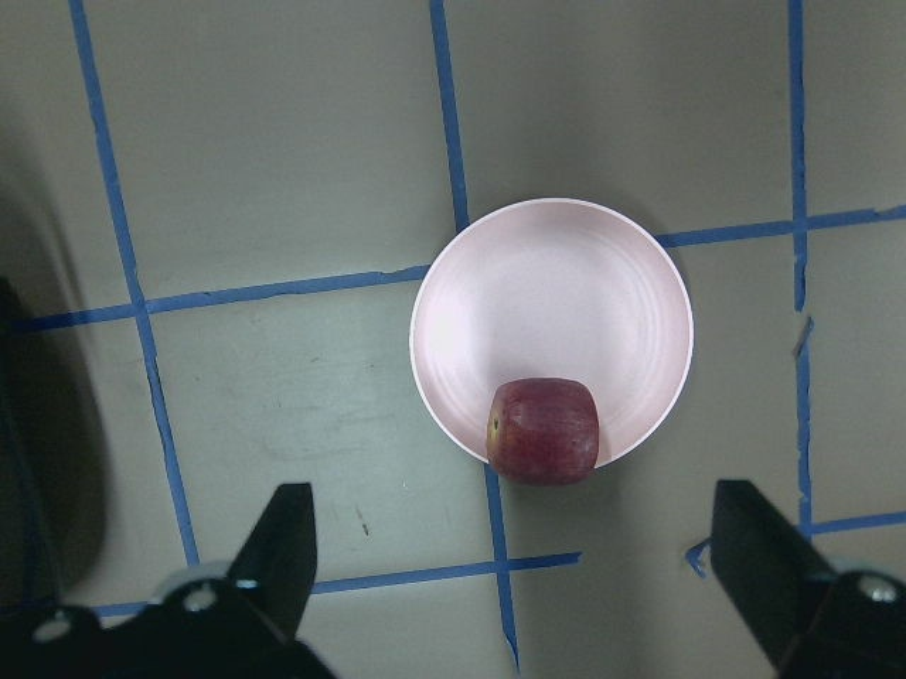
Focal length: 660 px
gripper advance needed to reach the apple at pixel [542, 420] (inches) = 10
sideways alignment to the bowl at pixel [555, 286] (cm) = right 5
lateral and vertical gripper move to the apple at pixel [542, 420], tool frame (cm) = right 3, down 7
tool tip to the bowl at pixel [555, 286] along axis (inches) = 13
